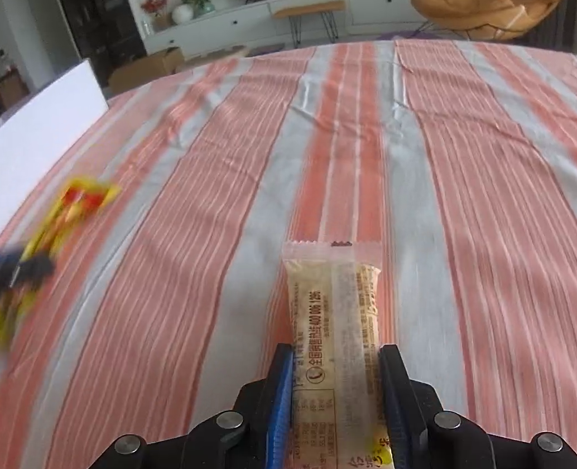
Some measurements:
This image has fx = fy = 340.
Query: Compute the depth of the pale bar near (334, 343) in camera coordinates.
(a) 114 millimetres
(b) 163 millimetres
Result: a
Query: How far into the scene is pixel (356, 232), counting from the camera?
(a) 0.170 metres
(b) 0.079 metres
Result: a
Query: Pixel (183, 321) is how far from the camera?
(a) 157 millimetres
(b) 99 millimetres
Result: a
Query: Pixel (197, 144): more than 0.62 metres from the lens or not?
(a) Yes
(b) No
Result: b
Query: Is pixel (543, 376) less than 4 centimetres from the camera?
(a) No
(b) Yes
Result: a
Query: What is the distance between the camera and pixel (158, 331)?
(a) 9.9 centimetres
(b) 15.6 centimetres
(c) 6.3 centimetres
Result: b
